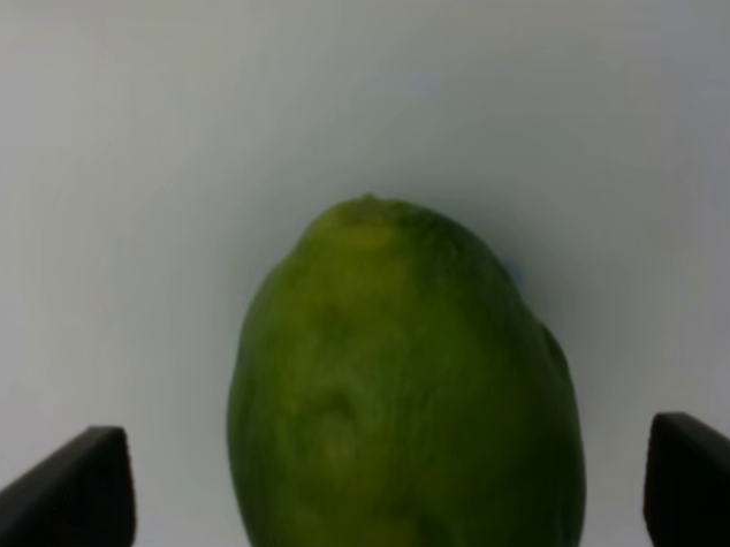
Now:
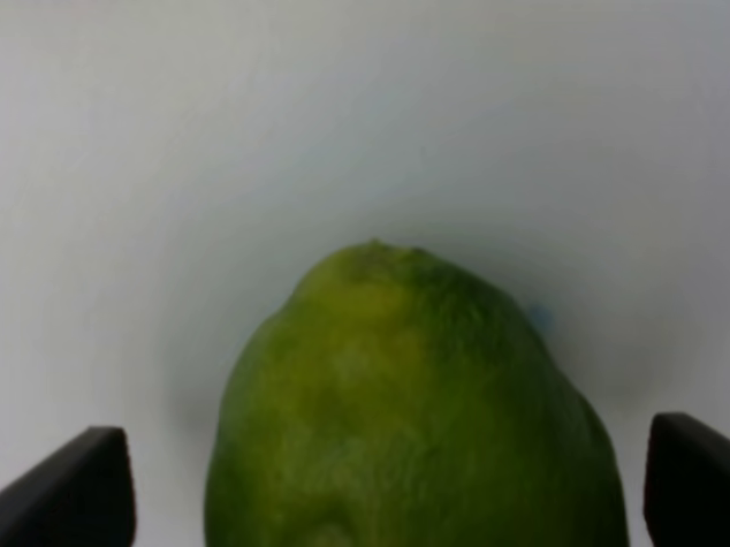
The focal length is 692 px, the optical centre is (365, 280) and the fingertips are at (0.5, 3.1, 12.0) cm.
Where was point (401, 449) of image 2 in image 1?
[391, 348]
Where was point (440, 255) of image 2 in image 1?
[422, 204]
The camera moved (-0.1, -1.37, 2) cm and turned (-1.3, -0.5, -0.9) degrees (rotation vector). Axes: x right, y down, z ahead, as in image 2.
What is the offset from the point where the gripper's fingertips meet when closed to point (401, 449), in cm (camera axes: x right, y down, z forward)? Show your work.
Match in image 1: (391, 348)
Lens distortion: small
Without the rotation = (391, 348) rotated by (1.3, 0.5, 0.9) degrees = (396, 333)
Disparity in y = 333 - 449 = -116 px
Pixels from centre = 333 - 280 = 53 px
Depth = (focal length · move down - pixels from centre · move ahead) / disparity = (692 · (-1.37) - 53 · 2) / (-116) = (-948.04 - 106) / (-116) = -1054.04 / (-116) = 9.1 cm
Right of the camera = (x - centre x) · depth / focal length = (401 - 365) · 9.1 / 692 = 0.5 cm
Down from the camera = (y - centre y) · depth / focal length = (449 - 280) · 9.1 / 692 = 2.2 cm
From the fingertips = (right, down, depth) - fingertips = (0.5, 2.2, 9.1) - (0.5, 3.1, 12.0) = (0.0, -0.9, -2.9) cm
Would the fingertips close on that exact spot? no
